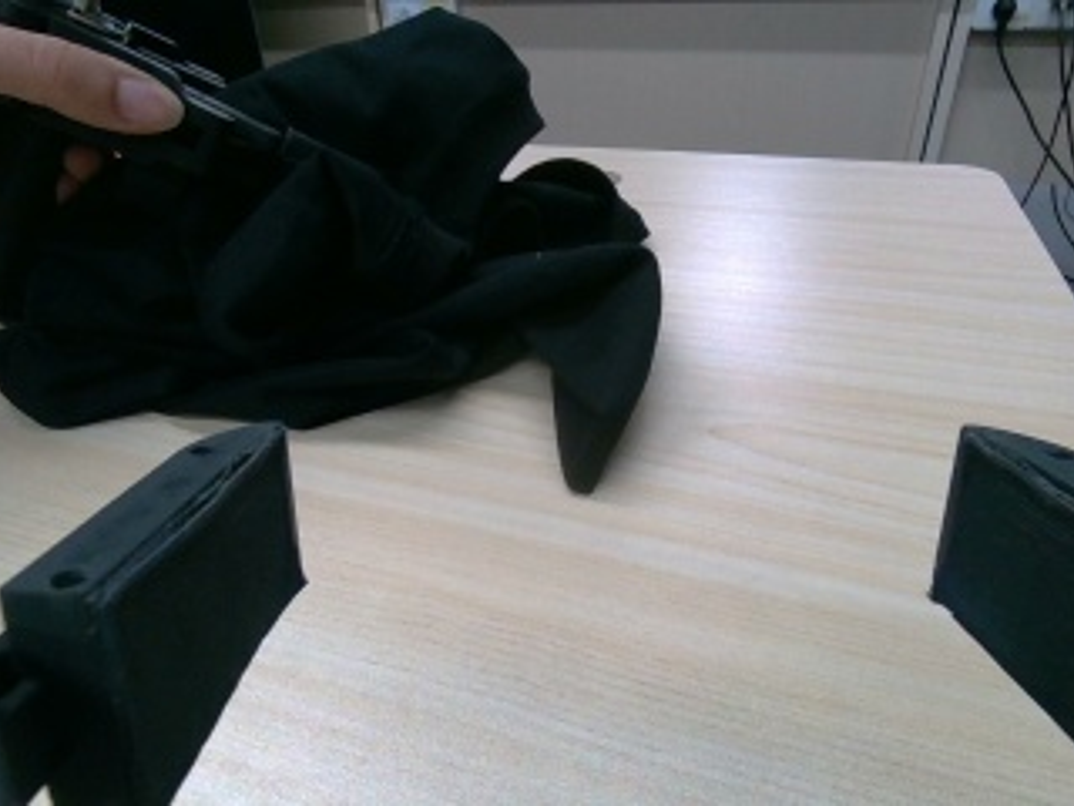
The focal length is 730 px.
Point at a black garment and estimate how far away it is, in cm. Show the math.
Location: (297, 297)
Edges: (76, 198), (656, 268)
Apparent size = √((656 - 76)² + (268 - 198)²) = 584 px
True size ≈ 20.4 cm
Distance from the camera = focal length · true size / apparent size = 730 · 20.4 / 584 = 25.5 cm
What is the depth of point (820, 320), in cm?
29.4
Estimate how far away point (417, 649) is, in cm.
16.4
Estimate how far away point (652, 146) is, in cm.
165.5
